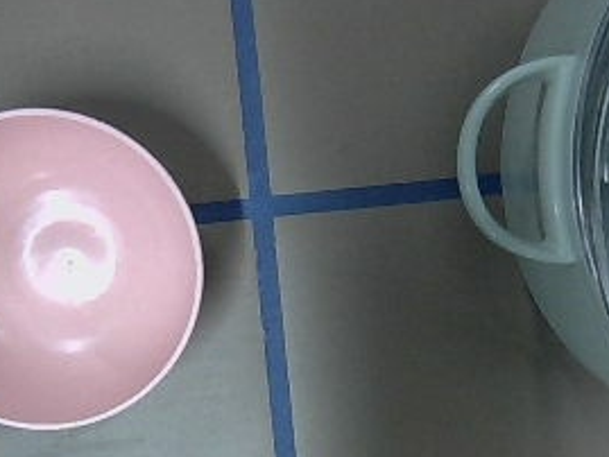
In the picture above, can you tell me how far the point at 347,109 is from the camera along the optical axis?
19.26 inches

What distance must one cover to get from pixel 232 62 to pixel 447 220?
124 millimetres

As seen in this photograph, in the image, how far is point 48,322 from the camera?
0.488 m

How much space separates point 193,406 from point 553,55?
23.9cm

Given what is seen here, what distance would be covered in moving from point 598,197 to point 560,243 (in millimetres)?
21

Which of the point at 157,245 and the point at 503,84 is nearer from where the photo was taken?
the point at 503,84

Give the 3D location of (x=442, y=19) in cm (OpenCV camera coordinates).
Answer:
(6.3, -9.5, 48.7)

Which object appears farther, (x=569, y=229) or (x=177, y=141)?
(x=177, y=141)

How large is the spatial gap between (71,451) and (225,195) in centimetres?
14.4

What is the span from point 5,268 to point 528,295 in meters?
0.245

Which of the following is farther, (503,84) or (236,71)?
(236,71)

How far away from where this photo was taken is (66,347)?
0.486m

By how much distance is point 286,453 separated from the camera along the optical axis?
0.497 metres

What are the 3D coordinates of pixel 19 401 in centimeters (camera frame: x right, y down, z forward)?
(-12.5, 7.6, 45.5)

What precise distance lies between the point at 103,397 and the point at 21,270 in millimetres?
77

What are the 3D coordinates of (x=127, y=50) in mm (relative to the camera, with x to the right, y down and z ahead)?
(-81, -81, 489)

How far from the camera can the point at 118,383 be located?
18.13 inches

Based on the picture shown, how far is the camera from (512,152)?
426 mm

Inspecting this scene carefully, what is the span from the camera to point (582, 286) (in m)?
0.374

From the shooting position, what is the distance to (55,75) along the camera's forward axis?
1.605 ft

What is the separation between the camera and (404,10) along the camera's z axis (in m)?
0.487
